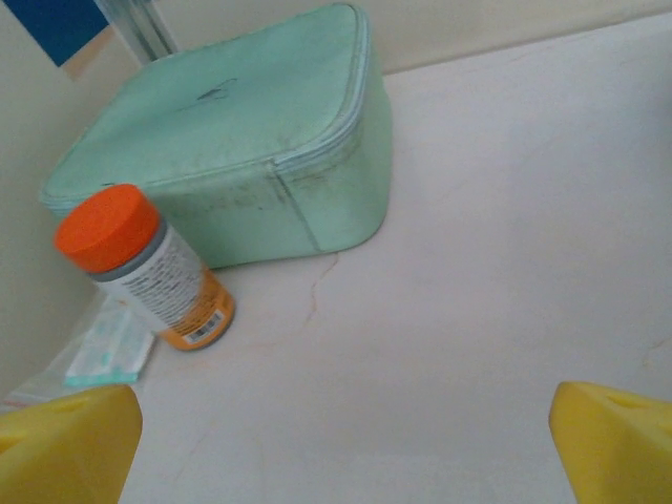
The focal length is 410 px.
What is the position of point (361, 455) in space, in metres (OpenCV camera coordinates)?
(0.012, 0.102, 0.205)

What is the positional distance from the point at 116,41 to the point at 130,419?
19.58 inches

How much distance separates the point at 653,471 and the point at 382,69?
493 millimetres

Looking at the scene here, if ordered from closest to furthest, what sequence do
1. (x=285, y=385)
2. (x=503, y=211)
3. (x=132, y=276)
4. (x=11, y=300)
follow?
(x=132, y=276)
(x=285, y=385)
(x=503, y=211)
(x=11, y=300)

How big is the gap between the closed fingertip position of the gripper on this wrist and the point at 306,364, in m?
0.16

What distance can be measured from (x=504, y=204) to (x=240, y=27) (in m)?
0.38

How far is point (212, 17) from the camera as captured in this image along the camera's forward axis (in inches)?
18.65

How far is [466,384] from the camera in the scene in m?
0.21

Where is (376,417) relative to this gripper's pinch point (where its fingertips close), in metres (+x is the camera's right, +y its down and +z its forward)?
(0.019, 0.052, 0.121)

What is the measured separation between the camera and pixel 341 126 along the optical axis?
0.804 feet

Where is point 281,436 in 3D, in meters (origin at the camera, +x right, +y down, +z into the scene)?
(-0.030, 0.100, 0.223)

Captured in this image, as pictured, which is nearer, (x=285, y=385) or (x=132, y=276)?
(x=132, y=276)

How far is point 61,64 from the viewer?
0.39 meters

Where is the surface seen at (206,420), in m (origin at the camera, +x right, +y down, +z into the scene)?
(-0.077, 0.100, 0.243)

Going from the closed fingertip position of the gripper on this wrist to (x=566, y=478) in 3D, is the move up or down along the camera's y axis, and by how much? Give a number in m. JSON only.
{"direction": "down", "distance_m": 0.061}

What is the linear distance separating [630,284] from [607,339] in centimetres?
3.8

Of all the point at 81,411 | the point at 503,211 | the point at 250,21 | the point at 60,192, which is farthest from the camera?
the point at 250,21

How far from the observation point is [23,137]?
0.35 meters

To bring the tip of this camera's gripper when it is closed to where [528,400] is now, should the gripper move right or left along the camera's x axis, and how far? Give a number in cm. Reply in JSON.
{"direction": "right", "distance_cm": 9.1}

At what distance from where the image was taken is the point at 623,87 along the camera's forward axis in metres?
0.32

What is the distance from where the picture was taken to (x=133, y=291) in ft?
0.75

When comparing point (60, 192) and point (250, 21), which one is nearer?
point (60, 192)

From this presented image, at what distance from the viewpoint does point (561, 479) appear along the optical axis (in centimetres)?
17.4

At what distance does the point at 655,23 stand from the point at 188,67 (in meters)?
0.43

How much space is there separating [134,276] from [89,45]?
337 mm

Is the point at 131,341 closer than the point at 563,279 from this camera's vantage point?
No

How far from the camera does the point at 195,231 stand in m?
0.29
